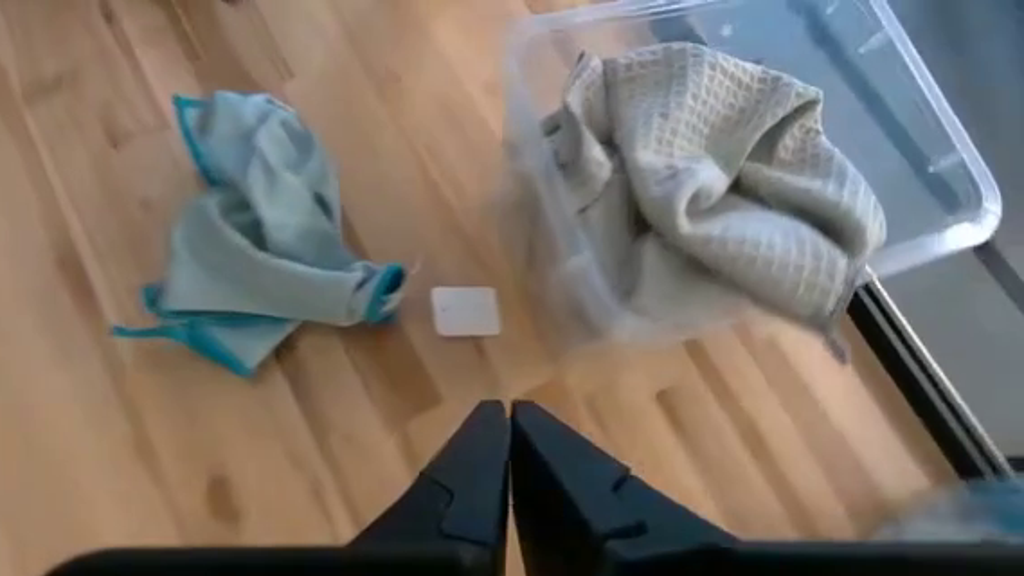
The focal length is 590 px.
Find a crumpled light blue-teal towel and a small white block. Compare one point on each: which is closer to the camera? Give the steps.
Crumpled light blue-teal towel: at (260, 236), depth ≈ 33.4 cm
Small white block: at (465, 312), depth ≈ 41.6 cm
Depths: 33.4 < 41.6
Closer to the camera: crumpled light blue-teal towel
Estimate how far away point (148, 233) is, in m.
0.402
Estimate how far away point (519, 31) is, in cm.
30.8
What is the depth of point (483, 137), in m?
0.461
